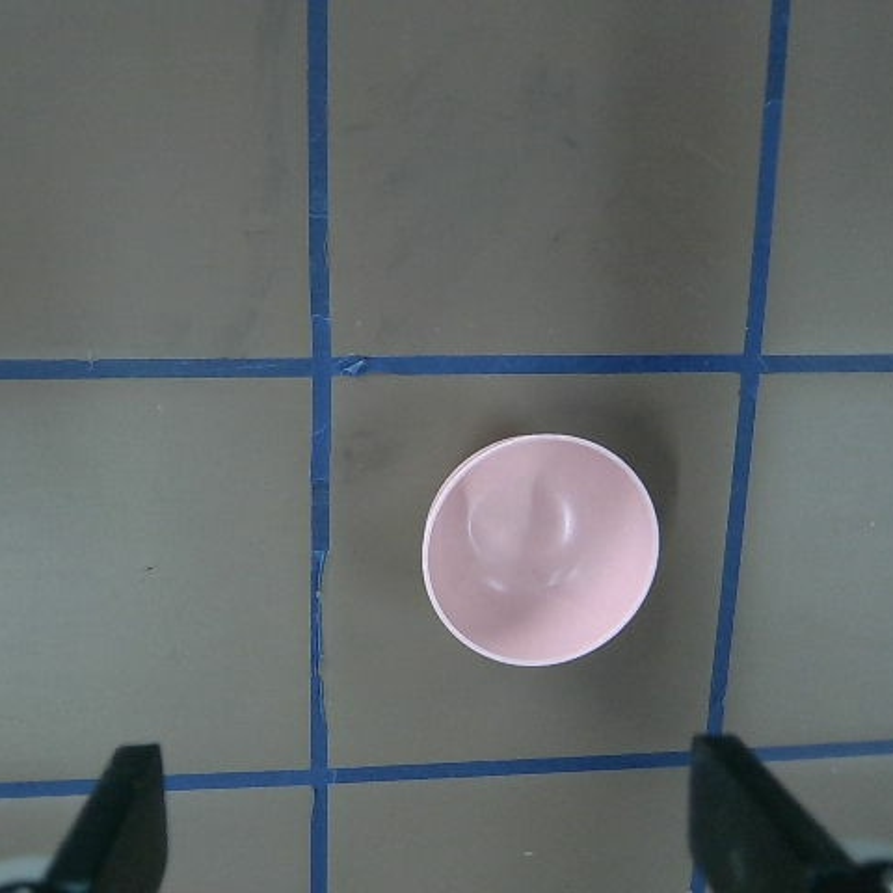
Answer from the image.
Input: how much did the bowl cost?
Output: Can't tell from a photo.
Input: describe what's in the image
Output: A pink bowl sits on a grey-brown surface marked with blue tape, with two dark gripper fingers at the bottom corners.
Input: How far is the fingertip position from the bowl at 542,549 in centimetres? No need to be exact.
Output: 33
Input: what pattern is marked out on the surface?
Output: Blue tape lines form a grid across it.
